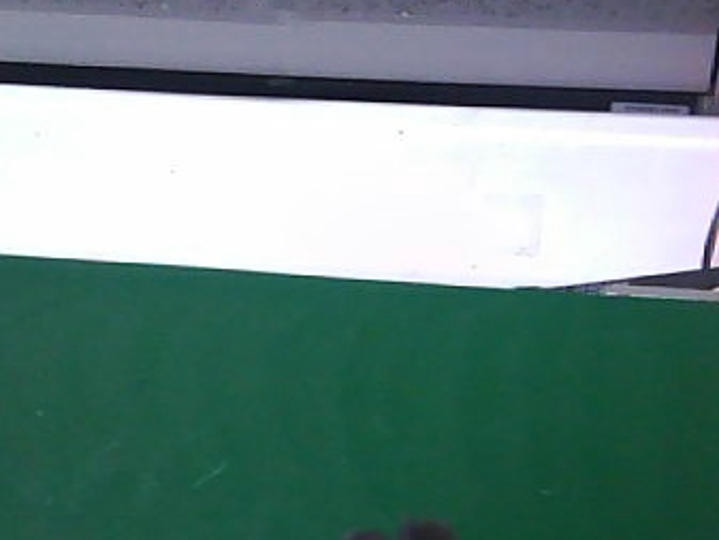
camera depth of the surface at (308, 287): 37.7 centimeters
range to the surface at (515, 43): 53.1 centimeters
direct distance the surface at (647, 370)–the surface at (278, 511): 12.6 centimeters
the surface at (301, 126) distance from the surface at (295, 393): 24.5 centimeters
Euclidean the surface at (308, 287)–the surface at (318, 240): 12.4 centimeters
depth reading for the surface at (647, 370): 33.5 centimeters
